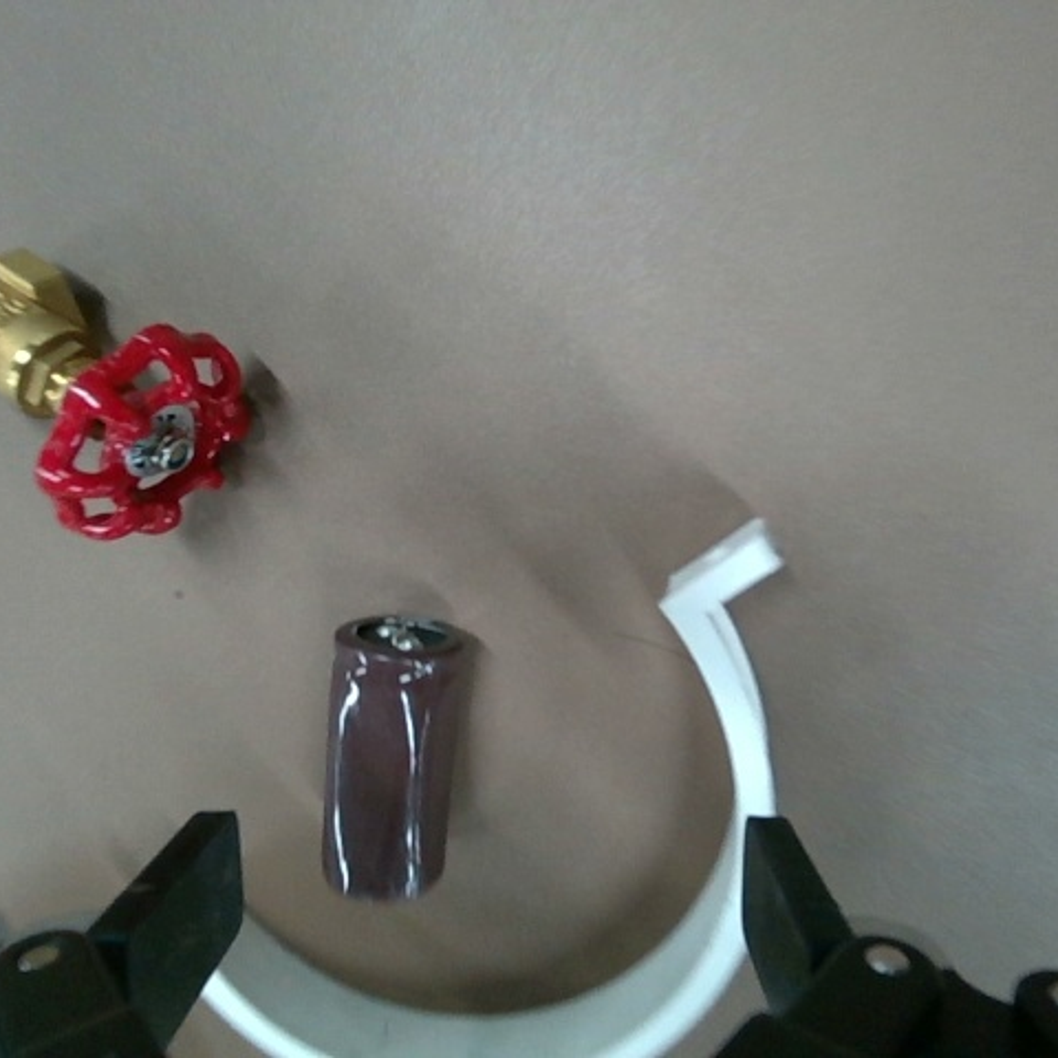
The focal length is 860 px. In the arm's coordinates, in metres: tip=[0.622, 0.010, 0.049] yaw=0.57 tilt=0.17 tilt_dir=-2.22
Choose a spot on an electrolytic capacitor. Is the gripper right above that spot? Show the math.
Electrolytic capacitor: at (397, 754)
Going straight down, the gripper lands at: (534, 758)
Offset right in the image ≈ -0.027 m
Offset up in the image ≈ 0.009 m
Image right, in the arm's axes = (cos(yaw), sin(yaw)) = (cos(0.57), sin(0.57)) = (0.842, 0.540)
Image up, in the arm's axes = (-sin(yaw), cos(yaw)) = (-0.540, 0.842)
Move = offset right · image right + offset up · image up = -0.027 · (0.842, 0.540) + 0.009 · (-0.540, 0.842) = (-0.028, -0.007) m
Target = tip + move = (0.622, 0.010) + (-0.028, -0.007) = (0.594, 0.003) m
Distance to move = √((-0.028)² + (-0.007)²) = 0.029 m
Lined up (within 0.02 m)? 0.029 ≥ 0.02, so no
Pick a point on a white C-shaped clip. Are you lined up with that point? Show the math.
White C-shaped clip: at (750, 763)
Going straight down, the gripper lands at: (534, 758)
Offset right in the image ≈ 0.050 m
Offset up in the image ≈ 0.012 m
Image right, in the arm's axes = (cos(yaw), sin(yaw)) = (cos(0.57), sin(0.57)) = (0.842, 0.540)
Image up, in the arm's axes = (-sin(yaw), cos(yaw)) = (-0.540, 0.842)
Move = offset right · image right + offset up · image up = 0.050 · (0.842, 0.540) + 0.012 · (-0.540, 0.842) = (0.036, 0.037) m
Target = tip + move = (0.622, 0.010) + (0.036, 0.037) = (0.658, 0.047) m
Distance to move = √(0.036² + 0.037²) = 0.052 m
Lined up (within 0.02 m)? 0.052 ≥ 0.02, so no
